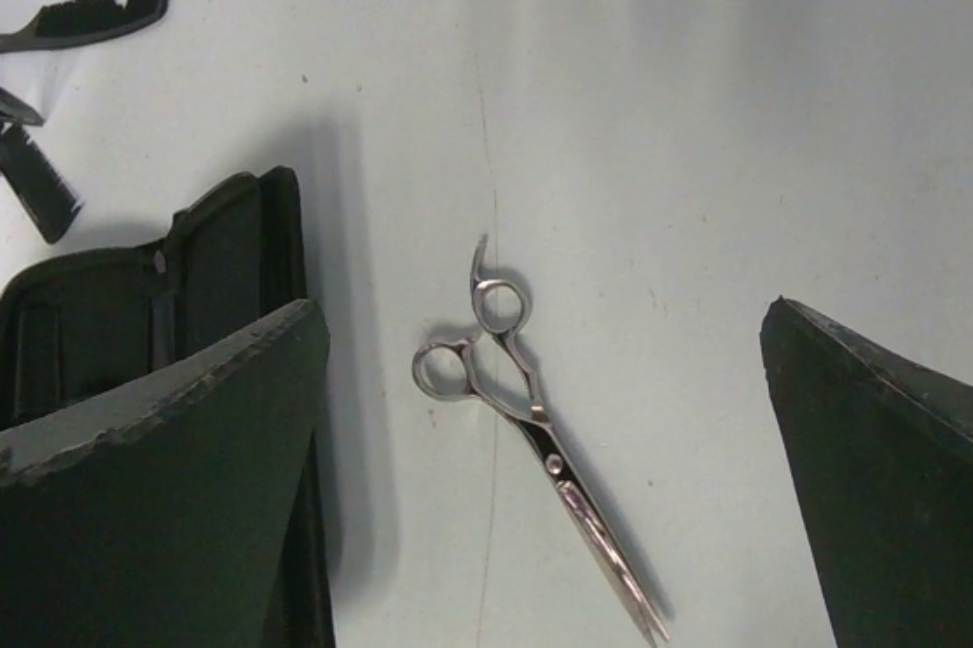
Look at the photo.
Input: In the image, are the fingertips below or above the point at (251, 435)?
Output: The fingertips appear above the point at (251, 435) in the image.
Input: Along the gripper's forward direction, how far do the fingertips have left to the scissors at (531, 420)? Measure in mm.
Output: It's 50 mm.
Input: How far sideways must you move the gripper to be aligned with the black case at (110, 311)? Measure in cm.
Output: About 22.3 cm left, I think.
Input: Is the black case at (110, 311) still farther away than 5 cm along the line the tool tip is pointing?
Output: yep
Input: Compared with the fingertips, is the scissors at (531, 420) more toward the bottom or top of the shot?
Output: The scissors at (531, 420) is closer to the bottom edge than the fingertips.
